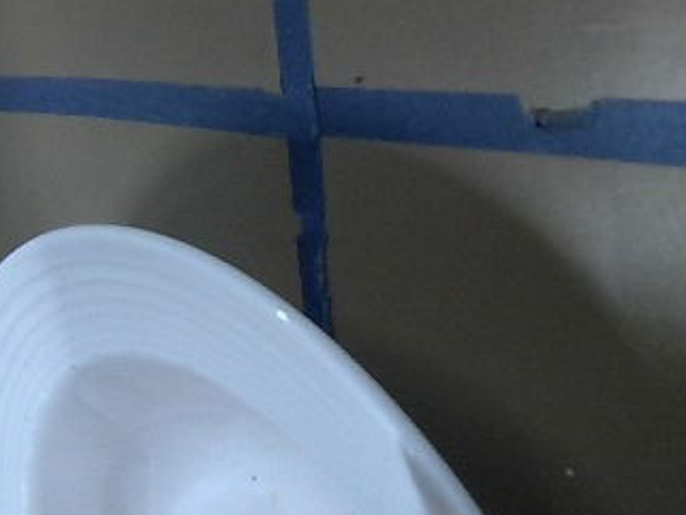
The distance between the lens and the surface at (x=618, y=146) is 149mm.
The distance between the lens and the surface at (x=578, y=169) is 155mm.
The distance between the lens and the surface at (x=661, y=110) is 142mm.
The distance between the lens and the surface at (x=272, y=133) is 205mm.
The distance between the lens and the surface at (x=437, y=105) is 172mm.
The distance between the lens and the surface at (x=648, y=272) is 151mm.
